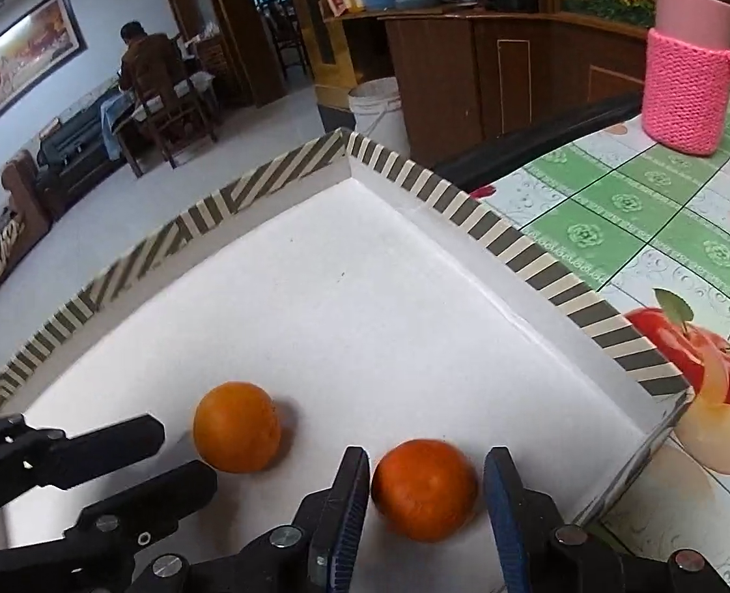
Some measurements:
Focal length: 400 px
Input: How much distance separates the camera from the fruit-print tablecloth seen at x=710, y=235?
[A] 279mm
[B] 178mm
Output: B
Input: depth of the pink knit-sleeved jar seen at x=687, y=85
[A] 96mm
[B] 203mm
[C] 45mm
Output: B
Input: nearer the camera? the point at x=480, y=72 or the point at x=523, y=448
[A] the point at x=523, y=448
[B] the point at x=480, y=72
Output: A
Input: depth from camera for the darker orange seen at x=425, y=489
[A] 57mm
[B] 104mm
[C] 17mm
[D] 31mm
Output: B
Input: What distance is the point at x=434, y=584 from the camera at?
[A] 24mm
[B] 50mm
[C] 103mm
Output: C
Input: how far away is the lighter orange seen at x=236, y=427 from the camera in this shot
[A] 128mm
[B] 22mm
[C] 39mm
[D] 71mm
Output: A
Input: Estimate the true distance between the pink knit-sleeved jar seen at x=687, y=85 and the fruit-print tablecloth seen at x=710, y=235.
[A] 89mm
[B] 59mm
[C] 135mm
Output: C
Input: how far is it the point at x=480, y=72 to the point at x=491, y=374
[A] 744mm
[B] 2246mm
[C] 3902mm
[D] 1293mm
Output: D
